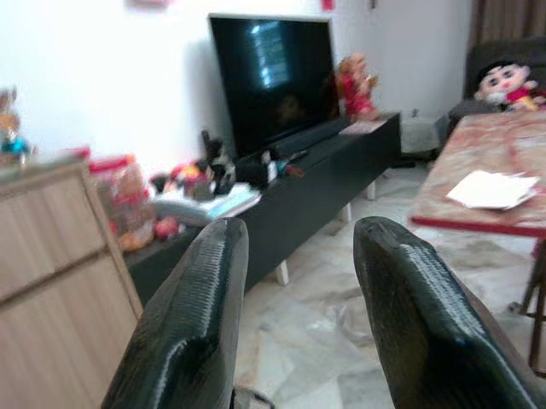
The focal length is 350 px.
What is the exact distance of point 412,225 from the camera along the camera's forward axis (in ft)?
1.868

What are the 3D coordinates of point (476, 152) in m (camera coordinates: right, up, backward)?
(0.471, 0.117, -0.816)

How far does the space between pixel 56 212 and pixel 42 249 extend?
0.066 metres

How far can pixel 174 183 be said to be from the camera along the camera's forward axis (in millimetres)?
1318

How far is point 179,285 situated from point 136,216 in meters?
1.014

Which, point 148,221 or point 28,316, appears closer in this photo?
point 28,316

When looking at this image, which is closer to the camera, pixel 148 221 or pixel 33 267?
pixel 33 267

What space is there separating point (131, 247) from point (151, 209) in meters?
0.164

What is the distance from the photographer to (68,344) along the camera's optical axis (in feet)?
2.117

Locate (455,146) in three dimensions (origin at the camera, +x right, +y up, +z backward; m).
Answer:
(0.463, 0.146, -0.895)

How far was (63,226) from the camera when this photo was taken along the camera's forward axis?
614mm

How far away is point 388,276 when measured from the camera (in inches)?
2.90

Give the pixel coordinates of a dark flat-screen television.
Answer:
(271, 77)

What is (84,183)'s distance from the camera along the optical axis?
637 millimetres

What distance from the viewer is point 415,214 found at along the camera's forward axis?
0.570 meters

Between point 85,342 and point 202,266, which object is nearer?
point 202,266

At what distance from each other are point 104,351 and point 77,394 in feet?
0.281

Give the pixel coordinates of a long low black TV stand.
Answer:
(316, 191)

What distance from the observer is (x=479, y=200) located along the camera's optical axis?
21.67 inches
